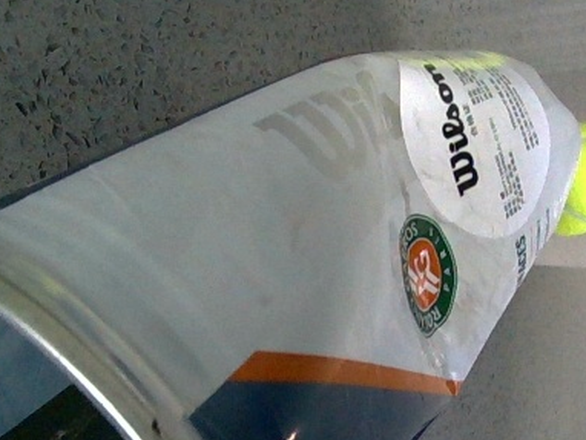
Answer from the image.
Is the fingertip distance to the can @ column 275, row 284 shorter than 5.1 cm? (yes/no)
Yes.

